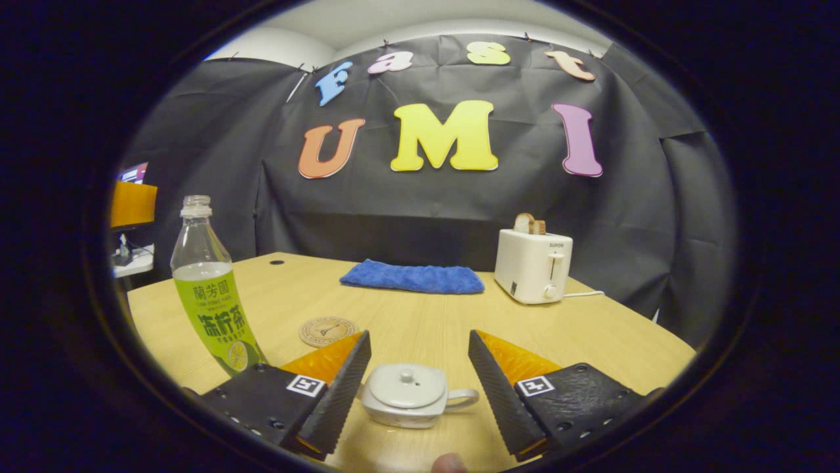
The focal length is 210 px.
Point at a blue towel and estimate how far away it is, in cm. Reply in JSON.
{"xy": [436, 280], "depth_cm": 50.7}
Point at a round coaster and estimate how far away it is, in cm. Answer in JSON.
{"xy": [322, 330], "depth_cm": 25.4}
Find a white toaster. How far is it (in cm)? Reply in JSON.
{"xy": [532, 255], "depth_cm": 37.3}
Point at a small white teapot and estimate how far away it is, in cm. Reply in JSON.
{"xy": [407, 396], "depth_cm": 9.8}
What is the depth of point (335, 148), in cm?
71.0
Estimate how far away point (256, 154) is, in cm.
73.2
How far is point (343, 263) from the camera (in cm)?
67.6
